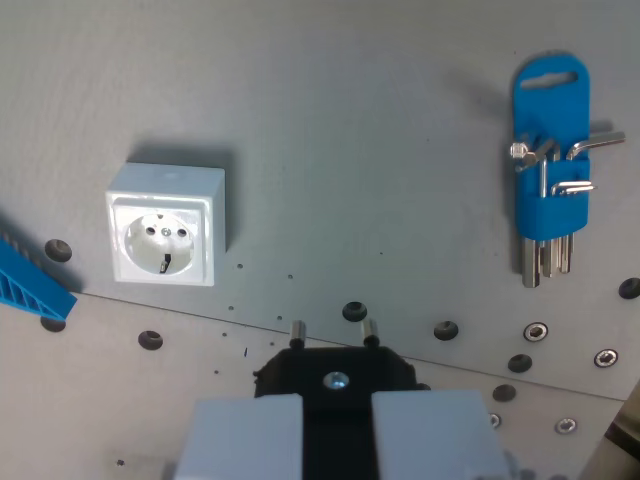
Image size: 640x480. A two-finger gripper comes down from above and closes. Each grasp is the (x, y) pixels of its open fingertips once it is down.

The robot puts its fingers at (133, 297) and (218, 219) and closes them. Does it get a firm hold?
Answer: No

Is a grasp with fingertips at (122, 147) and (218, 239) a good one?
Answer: No

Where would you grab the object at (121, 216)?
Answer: [[104, 217], [237, 224]]

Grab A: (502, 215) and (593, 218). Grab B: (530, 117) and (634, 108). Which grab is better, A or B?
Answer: A

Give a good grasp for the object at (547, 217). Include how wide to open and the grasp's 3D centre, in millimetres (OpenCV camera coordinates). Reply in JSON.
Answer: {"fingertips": [[495, 203], [600, 217]], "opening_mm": 71, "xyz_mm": [146, -22, 396]}

